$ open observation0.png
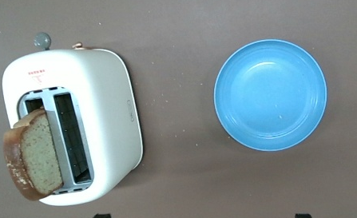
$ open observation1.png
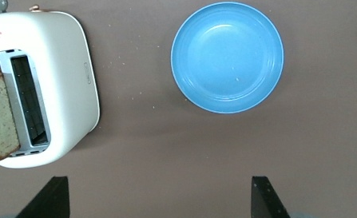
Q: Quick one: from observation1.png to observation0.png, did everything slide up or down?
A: Down
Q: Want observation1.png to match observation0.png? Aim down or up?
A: Up
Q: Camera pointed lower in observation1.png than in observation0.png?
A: Yes
